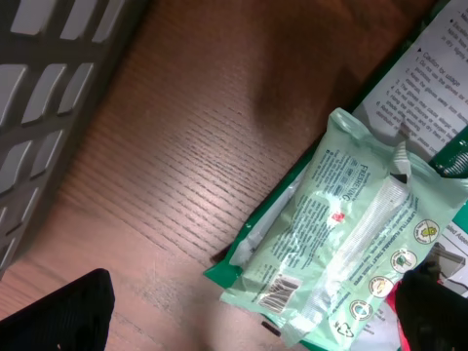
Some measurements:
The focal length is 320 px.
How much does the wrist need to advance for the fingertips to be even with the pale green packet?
0.065m

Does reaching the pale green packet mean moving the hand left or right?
right

